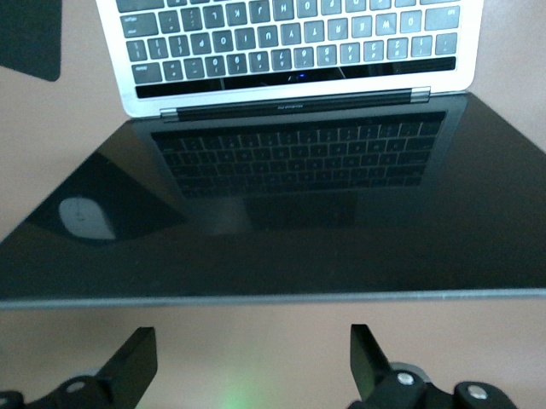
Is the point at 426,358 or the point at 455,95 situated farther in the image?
the point at 426,358

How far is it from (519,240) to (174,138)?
9.15 inches

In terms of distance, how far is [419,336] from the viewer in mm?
379

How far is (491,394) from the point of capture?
0.092 metres

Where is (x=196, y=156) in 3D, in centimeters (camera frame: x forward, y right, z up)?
(23.3, -5.6, 3.6)

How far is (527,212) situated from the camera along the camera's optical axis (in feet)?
0.484

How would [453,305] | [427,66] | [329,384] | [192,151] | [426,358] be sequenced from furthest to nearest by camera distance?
[329,384]
[426,358]
[453,305]
[427,66]
[192,151]

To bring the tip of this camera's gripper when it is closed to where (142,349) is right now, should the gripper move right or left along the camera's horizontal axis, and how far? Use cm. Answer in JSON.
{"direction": "left", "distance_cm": 4.5}

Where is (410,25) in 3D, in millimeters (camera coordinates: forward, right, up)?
(259, 107, 144)

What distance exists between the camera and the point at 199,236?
0.525 ft

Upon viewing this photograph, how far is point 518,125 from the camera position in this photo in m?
0.286

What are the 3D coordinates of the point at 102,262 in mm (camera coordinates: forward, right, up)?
(152, -80, -25)

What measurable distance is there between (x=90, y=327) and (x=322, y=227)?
0.390m

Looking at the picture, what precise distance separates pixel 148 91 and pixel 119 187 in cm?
12.6

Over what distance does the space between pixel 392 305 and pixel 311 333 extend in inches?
3.90

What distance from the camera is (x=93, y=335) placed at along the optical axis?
418 millimetres

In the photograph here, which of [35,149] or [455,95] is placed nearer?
[455,95]

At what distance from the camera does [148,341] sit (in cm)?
14.1

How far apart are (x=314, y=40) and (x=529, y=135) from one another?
0.678 feet

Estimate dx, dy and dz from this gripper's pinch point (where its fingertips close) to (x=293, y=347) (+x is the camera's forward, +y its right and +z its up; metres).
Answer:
(0.235, 0.031, -0.106)

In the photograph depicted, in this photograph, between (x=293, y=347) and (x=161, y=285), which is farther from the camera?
(x=293, y=347)

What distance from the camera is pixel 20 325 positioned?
421 mm

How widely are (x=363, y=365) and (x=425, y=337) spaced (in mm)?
302

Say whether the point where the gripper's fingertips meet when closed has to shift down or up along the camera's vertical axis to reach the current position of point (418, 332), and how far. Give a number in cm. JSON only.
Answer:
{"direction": "down", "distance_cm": 8.1}

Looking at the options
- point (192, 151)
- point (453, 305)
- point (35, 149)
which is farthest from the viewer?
point (453, 305)

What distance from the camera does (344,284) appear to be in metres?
0.127

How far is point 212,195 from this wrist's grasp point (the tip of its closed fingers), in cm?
7.8
